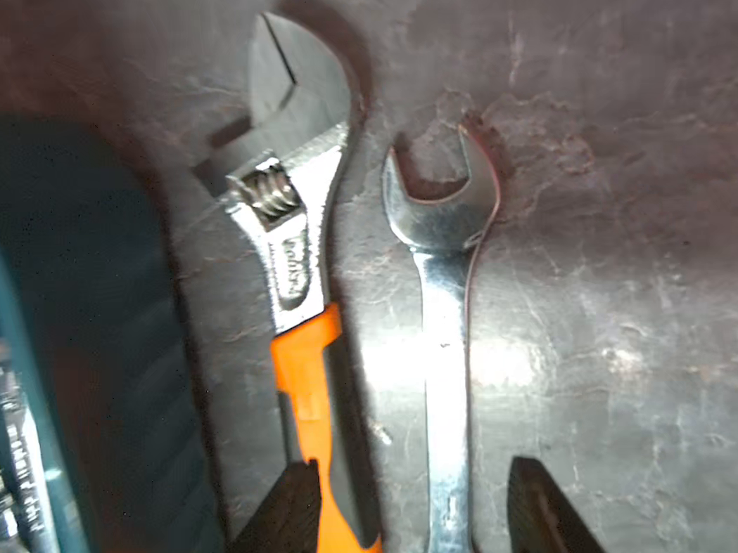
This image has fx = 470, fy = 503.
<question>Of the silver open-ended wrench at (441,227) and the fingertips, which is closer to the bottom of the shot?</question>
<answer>The fingertips</answer>
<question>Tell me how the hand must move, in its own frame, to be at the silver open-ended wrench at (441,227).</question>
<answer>Right 9 millimetres, up 24 millimetres, forward 63 millimetres</answer>
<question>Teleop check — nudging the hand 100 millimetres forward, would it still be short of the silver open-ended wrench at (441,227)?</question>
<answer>No</answer>
